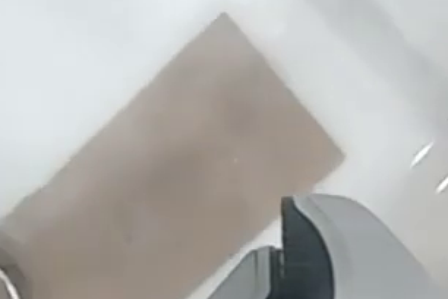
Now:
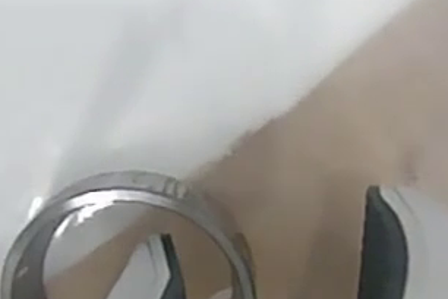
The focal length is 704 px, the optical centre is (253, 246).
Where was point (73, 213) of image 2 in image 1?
out of view
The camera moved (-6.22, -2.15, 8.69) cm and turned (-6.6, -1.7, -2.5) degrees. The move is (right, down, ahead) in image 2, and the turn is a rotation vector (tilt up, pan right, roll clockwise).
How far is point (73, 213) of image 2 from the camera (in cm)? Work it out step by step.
Match in image 1: out of view, so can't triangulate
Depth by eye ≈ 12.7 cm
